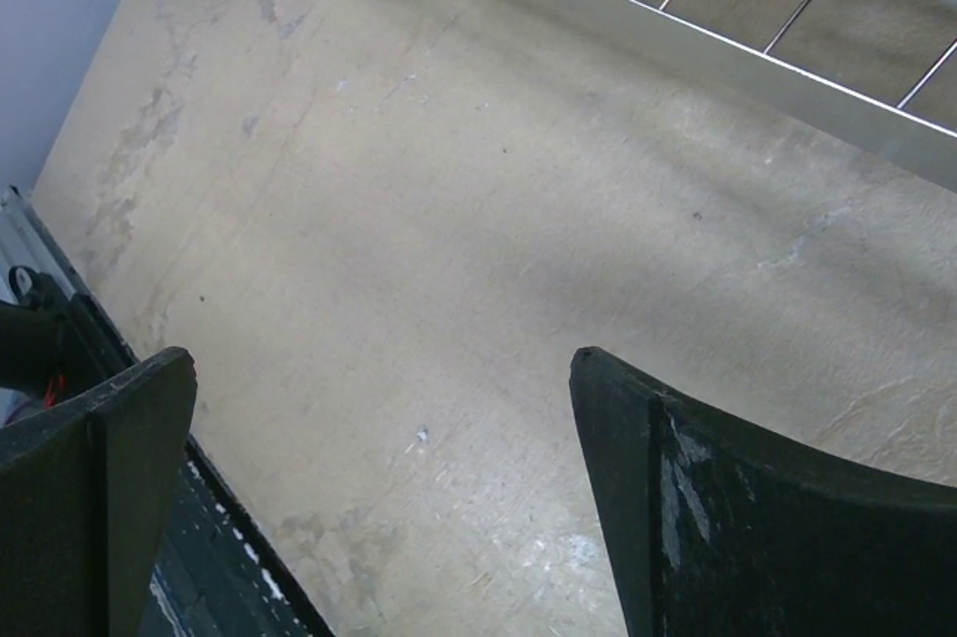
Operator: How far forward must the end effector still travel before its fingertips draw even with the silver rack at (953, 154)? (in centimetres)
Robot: 2.0 cm
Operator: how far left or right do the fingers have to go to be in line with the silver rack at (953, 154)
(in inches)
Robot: Right 4.6 in
